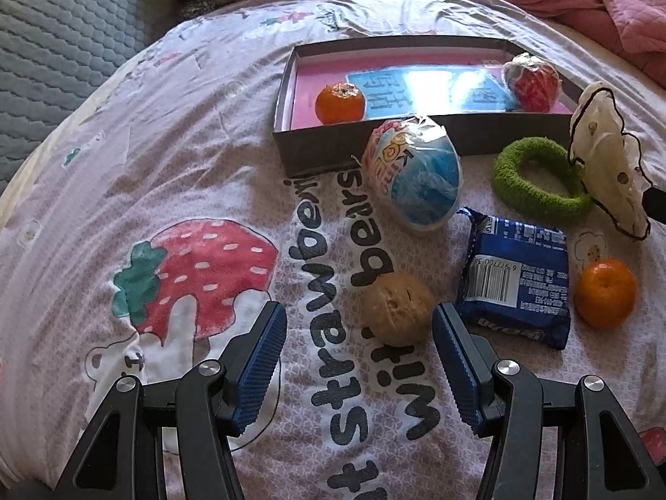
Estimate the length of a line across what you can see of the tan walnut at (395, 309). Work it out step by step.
Actual size ≈ 3.4 cm
Edges: (387, 344), (405, 271)
Size in the image = sqrt((405 - 387)^2 + (344 - 271)^2) = 75 px
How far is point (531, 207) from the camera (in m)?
0.16
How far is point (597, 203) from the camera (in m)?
0.15
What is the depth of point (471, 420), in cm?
6.7
